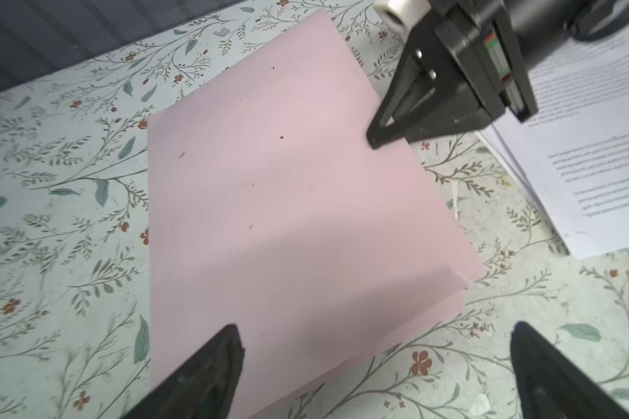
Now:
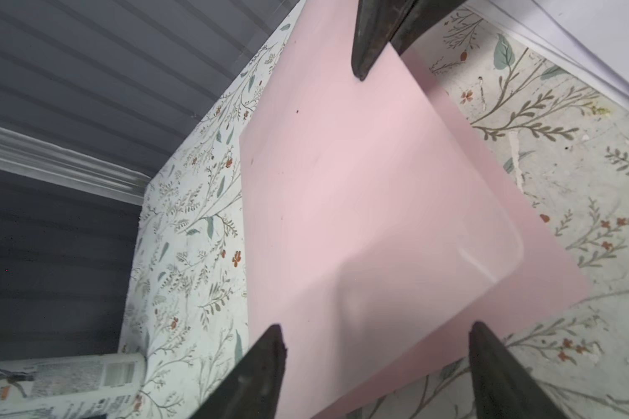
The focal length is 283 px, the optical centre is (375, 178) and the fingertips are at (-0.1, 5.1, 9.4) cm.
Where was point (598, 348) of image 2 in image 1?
[492, 328]
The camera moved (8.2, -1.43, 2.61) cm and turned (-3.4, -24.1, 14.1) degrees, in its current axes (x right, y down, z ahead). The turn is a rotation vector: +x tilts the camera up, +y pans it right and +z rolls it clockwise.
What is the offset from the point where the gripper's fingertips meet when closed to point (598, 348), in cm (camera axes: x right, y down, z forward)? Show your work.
In image 1: (492, 328)
Lens distortion: small
Corrected for the turn = (492, 328) rotated by (3.4, 24.1, -14.1) degrees = (715, 297)
Disparity in x = 715 - 598 = 117 px
Pixels from centre = 715 - 375 = 340 px
Depth = (focal length * move right - pixels from centre * move ahead) / disparity = (283 * 8.2 - 340 * 2.61) / 117 = (2320.6 - 887.4) / 117 = 1433.2 / 117 = 12.2 cm
Right of the camera ~ 9.7 cm
Down from the camera ~ 6.9 cm
Offset = (right, down, depth) - fingertips = (9.7, 6.9, 12.2) - (-0.1, 5.1, 9.4) = (9.8, 1.8, 2.8) cm
Is that point where the fingertips would close? no
